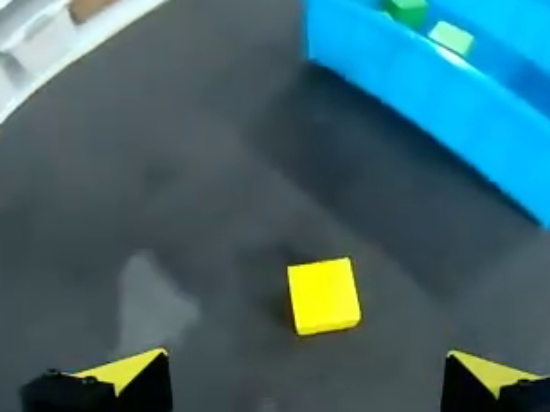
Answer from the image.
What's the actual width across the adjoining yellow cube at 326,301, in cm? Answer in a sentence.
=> Side to side, the width of the adjoining yellow cube at 326,301 is about 3.0 cm.
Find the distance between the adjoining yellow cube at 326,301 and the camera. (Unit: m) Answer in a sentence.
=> The camera sees the adjoining yellow cube at 326,301 at a depth of 0.173 m.
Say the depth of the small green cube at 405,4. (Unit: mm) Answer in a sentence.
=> The small green cube at 405,4 appears at a camera distance of 262 mm.
